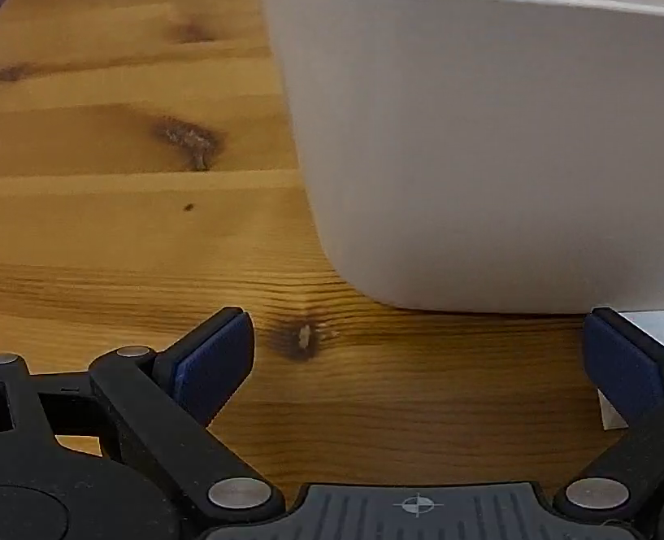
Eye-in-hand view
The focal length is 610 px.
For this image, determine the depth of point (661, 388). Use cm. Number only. 9.9
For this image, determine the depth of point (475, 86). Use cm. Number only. 10.3
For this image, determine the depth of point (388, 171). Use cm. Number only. 12.9
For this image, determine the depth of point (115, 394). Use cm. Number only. 9.0
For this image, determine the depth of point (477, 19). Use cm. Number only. 9.0
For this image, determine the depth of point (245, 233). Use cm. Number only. 22.1
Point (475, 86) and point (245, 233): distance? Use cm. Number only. 13.2
